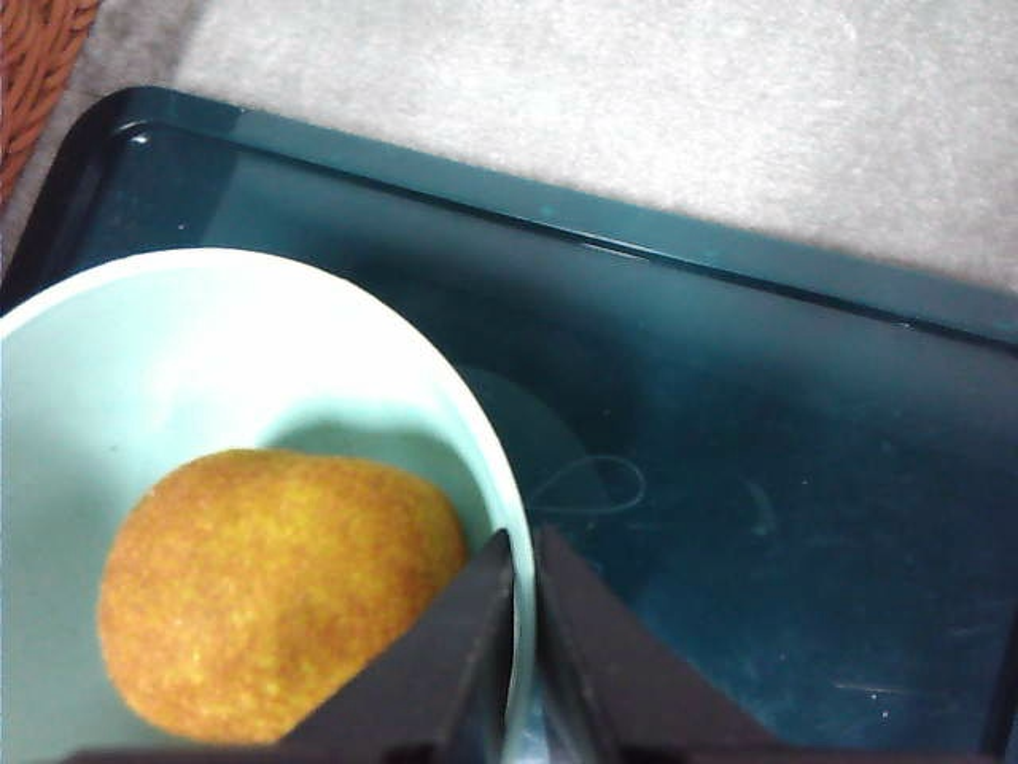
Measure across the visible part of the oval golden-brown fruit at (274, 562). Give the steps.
Physical size ~ 6.1 cm
Opposite edges: (121, 695), (385, 467)
Size in pixels = sqrt((385 - 121)**2 + (695 - 467)**2) = 349 px
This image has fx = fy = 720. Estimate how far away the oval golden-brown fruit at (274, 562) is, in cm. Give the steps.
Depth = focal length * physical size / size in pixels = 720 * 6.1 / 349 = 12.6 cm
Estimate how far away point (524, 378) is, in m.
0.166
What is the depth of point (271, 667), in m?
0.118
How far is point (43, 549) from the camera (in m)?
0.145
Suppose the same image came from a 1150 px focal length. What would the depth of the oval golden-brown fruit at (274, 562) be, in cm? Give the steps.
Depth = focal length * physical size / size in pixels = 1150 * 6.1 / 349 = 20.1 cm
